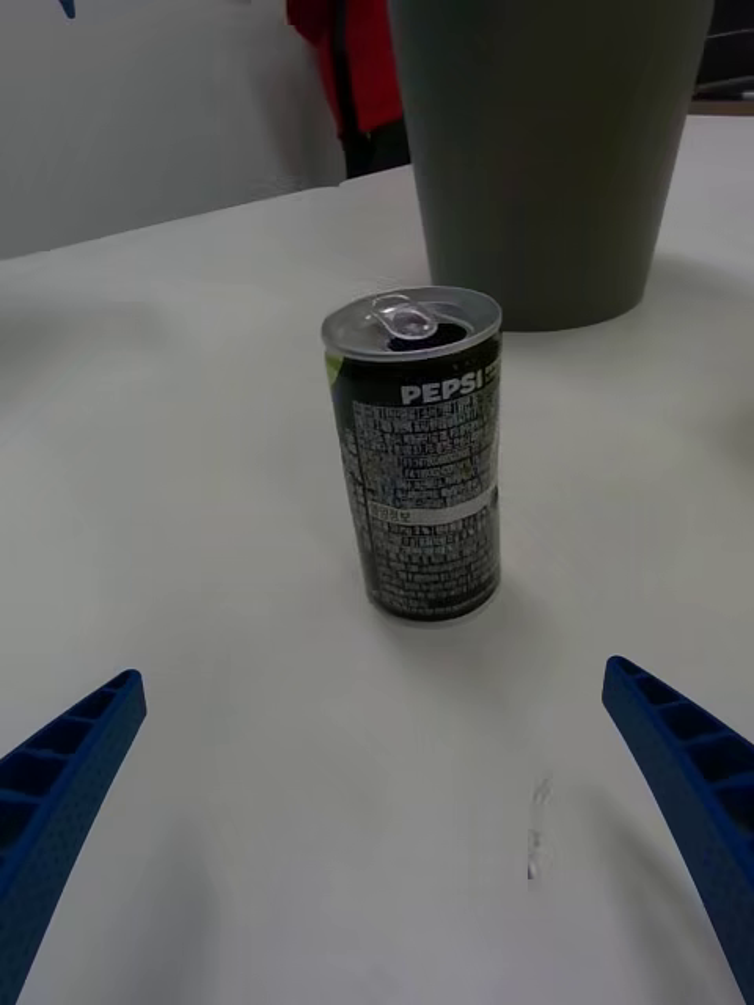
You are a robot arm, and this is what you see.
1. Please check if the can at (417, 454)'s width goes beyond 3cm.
yes
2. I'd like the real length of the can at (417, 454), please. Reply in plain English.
I'd say 11.1cm.
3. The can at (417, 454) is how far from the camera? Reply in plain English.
The camera is 17.6cm from the can at (417, 454).
